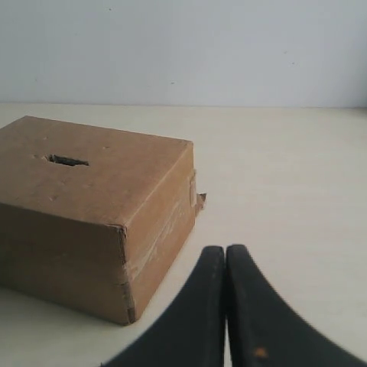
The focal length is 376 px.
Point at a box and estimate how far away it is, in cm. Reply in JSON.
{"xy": [83, 210], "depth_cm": 26.5}
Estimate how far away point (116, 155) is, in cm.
33.0
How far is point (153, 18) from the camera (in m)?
0.610
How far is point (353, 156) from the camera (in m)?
0.530
